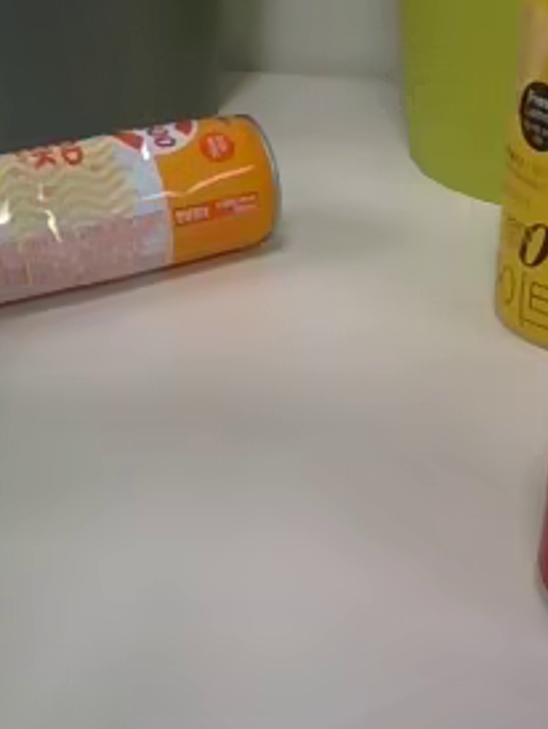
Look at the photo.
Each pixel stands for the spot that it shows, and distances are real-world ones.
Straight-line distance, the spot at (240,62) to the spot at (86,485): 41 centimetres.
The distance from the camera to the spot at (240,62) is 64 centimetres.
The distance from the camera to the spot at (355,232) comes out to 43 centimetres.
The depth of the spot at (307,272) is 40 centimetres.
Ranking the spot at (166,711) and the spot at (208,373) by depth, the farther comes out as the spot at (208,373).
